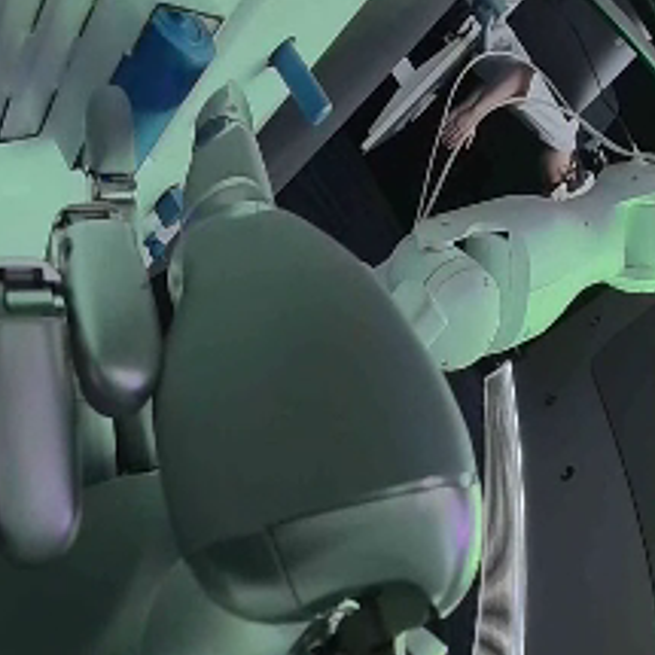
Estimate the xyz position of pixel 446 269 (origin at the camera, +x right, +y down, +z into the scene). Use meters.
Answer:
(0.101, -0.036, 0.351)

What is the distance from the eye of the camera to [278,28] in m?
0.21

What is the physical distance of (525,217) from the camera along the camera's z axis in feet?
1.29

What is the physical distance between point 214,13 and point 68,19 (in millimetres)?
56

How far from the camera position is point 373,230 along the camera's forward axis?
2.31 metres

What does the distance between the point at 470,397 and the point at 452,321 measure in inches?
104.09

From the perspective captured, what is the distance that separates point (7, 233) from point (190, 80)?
120mm

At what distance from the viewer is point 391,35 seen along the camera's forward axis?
44.3cm

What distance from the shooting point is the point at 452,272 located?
1.144 ft

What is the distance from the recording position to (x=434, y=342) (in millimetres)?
343

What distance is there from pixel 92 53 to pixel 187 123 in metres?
0.12

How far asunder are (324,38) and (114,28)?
8.85 inches

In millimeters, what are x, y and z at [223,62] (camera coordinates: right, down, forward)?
(-47, -106, 183)

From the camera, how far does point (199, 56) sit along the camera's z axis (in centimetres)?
11.2

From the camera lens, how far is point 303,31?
0.24m

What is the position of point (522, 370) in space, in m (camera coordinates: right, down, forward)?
(1.440, 0.283, 2.991)

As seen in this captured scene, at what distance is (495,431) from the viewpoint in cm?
278.2
